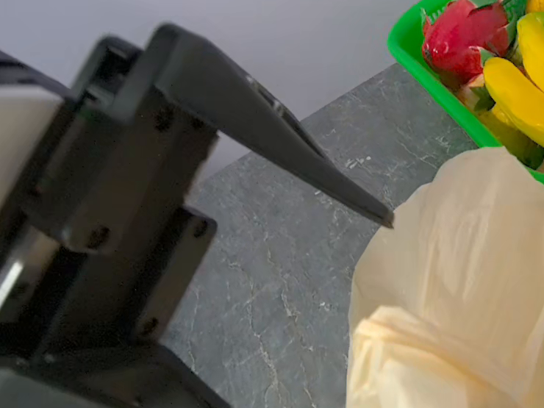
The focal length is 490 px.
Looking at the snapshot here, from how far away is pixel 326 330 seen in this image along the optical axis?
48.9 cm

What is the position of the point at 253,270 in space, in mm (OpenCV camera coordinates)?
(-14, 69, 609)

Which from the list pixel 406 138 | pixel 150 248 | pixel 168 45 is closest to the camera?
pixel 168 45

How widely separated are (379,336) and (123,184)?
0.360 ft

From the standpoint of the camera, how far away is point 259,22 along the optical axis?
0.712 meters

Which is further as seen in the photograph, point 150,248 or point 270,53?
point 270,53

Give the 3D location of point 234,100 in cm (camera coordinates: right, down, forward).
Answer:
(-0.9, -3.1, 16.7)

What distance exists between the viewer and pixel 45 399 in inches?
6.73

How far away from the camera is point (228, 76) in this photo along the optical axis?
0.553 feet

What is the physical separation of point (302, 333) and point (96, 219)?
35.5cm

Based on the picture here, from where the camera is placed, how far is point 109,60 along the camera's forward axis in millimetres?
184

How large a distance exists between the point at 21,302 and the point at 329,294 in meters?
0.353

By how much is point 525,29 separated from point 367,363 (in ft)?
1.393

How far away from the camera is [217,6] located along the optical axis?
69.7cm

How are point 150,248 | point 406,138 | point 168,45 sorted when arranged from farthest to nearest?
point 406,138 → point 150,248 → point 168,45

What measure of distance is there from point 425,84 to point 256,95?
0.357 meters

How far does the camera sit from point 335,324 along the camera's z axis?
0.487 metres

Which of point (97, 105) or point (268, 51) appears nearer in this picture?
point (97, 105)

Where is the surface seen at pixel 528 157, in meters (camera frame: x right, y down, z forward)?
(0.234, -0.040, 0.416)

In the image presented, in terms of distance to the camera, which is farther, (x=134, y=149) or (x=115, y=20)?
(x=115, y=20)

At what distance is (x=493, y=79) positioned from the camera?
422 mm

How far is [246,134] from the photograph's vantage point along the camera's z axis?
6.51 inches
